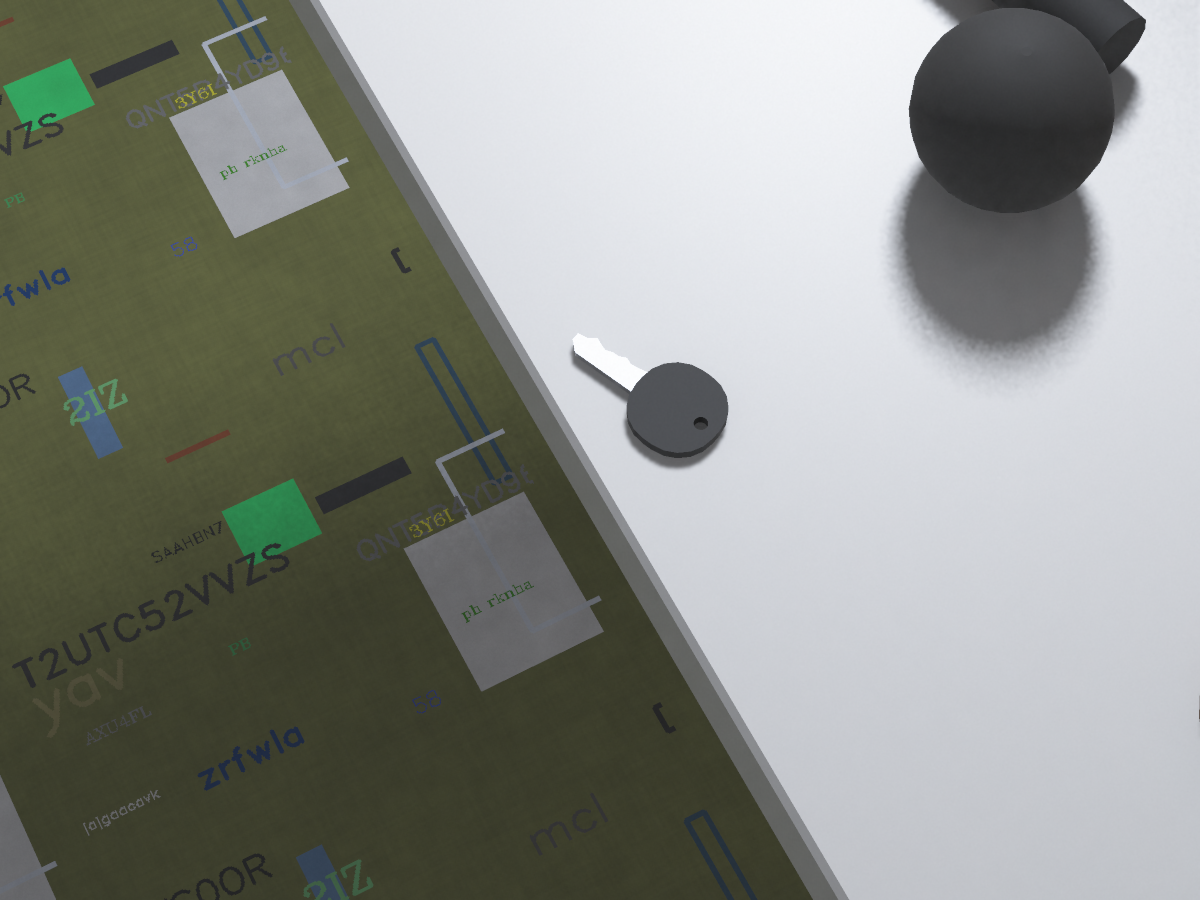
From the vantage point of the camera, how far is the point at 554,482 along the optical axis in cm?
165.3

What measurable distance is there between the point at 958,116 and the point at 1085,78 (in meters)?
0.036

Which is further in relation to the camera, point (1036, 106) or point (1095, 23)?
point (1095, 23)

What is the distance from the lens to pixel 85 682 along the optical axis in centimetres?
159.1

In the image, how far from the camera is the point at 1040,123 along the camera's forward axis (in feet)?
2.274

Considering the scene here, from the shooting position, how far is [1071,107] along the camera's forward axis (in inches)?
27.35

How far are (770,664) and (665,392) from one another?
3.28 inches

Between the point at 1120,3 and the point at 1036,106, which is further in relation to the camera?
the point at 1120,3

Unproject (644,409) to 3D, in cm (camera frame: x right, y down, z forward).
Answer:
(1.2, -1.1, 70.7)

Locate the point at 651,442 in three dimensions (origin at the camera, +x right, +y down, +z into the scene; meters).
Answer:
(0.014, -0.002, 0.702)

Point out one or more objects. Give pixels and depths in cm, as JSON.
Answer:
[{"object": "key", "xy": [663, 400], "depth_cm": 70.8}]

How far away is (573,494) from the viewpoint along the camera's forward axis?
5.410 ft

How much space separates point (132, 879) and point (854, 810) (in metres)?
0.955

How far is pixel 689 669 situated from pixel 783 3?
21.0 centimetres

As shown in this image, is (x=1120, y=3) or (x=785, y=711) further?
(x=1120, y=3)

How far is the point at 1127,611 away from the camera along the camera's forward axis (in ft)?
2.244

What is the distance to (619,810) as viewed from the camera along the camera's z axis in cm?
155.5

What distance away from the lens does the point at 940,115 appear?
0.703 meters
